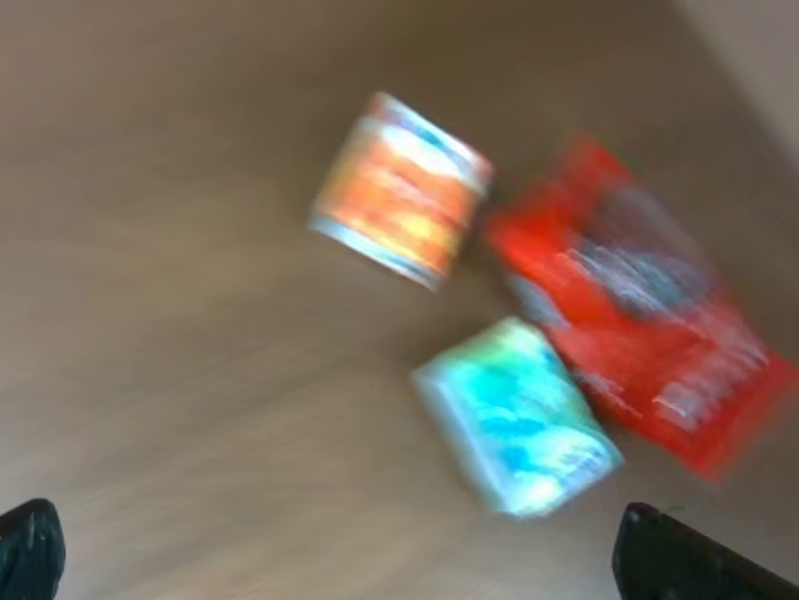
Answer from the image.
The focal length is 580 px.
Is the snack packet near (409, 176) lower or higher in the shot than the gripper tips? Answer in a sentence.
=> The snack packet near (409, 176) is higher in the shot.
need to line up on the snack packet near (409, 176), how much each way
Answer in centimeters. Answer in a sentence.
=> Correction is 3.3cm right and 1.7cm up.
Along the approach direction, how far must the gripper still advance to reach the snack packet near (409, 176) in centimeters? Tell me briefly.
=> 21.2cm or so.
